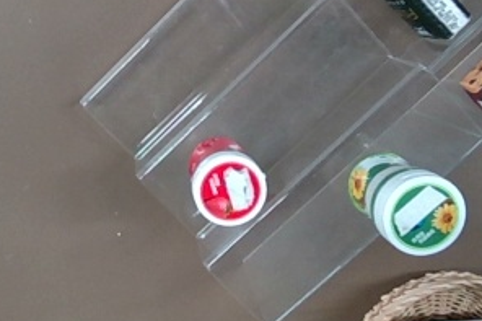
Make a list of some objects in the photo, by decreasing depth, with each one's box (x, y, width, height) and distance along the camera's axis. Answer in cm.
- white red jar: [189, 137, 78, 89], 42.0 cm
- white green jar: [348, 153, 118, 103], 38.5 cm

